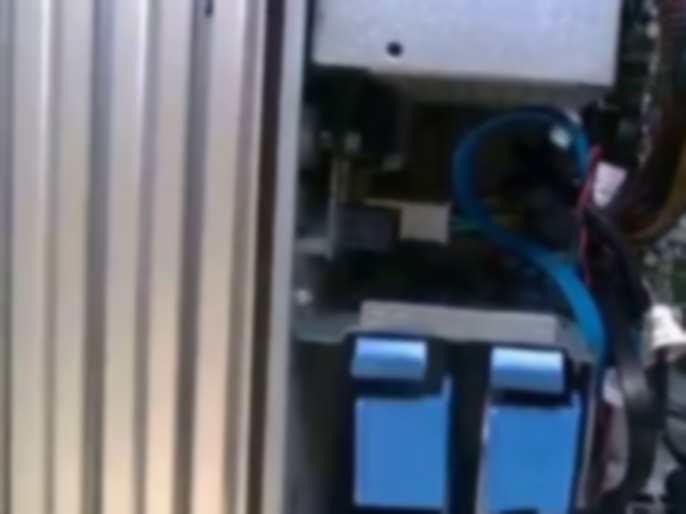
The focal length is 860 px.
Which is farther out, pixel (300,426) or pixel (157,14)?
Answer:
The more distant is pixel (157,14).
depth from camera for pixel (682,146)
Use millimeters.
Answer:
Maybe 236 mm.
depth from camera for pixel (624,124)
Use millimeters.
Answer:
286 mm.
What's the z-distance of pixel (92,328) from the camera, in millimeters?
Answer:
Maybe 372 mm.
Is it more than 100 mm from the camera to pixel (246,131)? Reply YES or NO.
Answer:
YES.
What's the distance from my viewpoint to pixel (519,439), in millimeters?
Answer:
Close to 191 mm.
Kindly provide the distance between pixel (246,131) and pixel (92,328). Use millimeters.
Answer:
Estimated: 104 mm.
